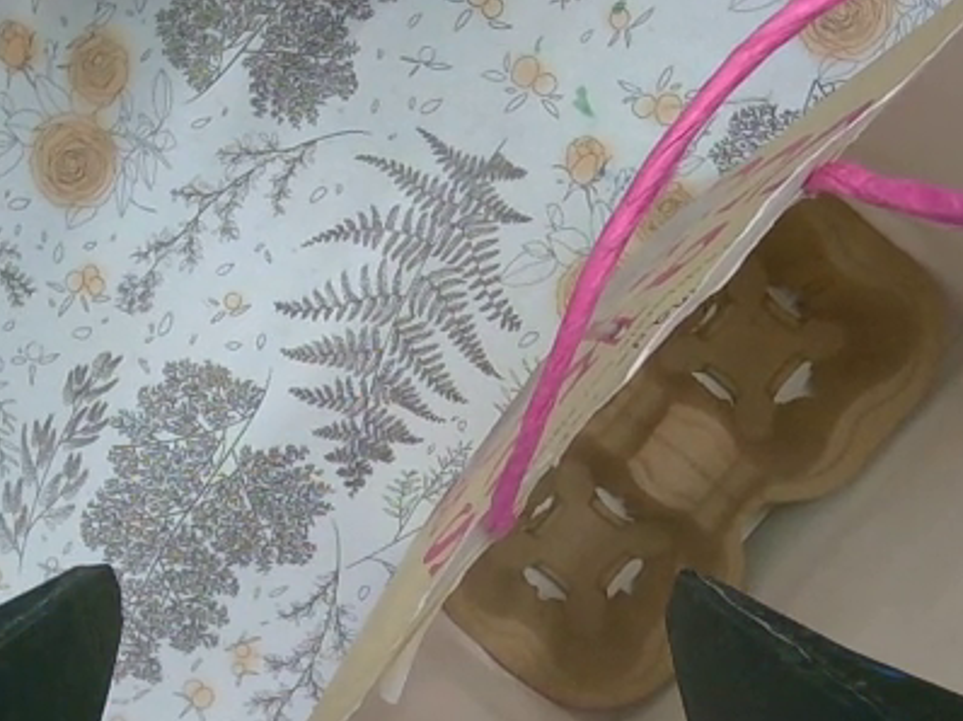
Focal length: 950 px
Q: Compute the lateral displacement of the tan pulp cup carrier @ <763, 407> from the center of the fingertips. Measure in inches.
A: right 6.0
Q: How far does the arm still need to advance before the fingertips are even with the tan pulp cup carrier @ <763, 407>? Measure in inches. Just the number.
A: 7.7
